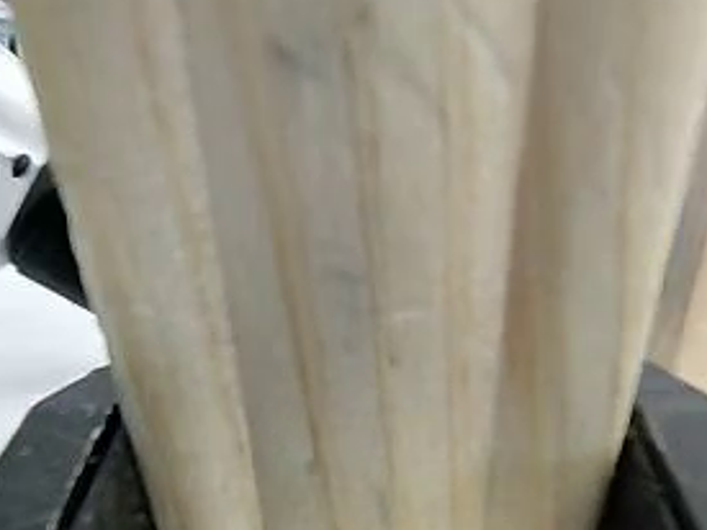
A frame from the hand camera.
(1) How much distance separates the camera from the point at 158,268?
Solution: Roughly 0.061 meters
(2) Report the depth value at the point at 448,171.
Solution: Roughly 0.057 meters
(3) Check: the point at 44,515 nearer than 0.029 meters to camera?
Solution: No
